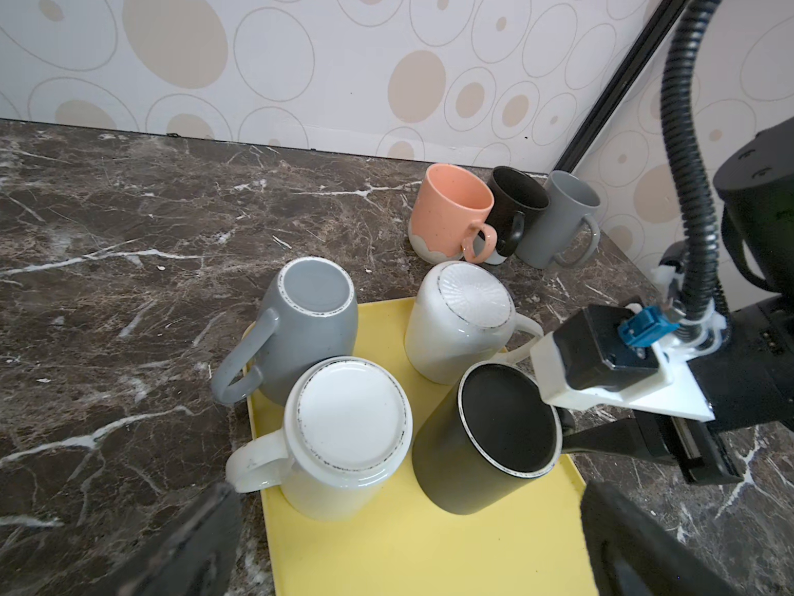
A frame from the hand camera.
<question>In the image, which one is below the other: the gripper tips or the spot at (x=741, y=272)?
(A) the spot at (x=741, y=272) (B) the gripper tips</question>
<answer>(B)</answer>
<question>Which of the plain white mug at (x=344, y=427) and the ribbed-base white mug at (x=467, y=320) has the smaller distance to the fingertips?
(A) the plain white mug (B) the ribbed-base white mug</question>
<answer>(A)</answer>
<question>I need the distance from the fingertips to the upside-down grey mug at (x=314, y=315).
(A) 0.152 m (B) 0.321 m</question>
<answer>(A)</answer>
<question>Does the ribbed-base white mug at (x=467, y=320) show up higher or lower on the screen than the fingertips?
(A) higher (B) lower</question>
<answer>(A)</answer>
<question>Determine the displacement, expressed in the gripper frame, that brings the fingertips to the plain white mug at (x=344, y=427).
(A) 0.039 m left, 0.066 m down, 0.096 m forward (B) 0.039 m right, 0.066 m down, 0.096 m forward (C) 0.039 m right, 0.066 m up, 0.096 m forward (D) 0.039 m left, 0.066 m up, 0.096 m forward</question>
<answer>(A)</answer>
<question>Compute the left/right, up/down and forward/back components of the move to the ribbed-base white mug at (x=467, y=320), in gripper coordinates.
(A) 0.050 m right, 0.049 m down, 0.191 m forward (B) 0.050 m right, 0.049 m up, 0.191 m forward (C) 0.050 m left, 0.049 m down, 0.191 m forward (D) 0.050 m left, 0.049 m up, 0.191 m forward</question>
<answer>(A)</answer>
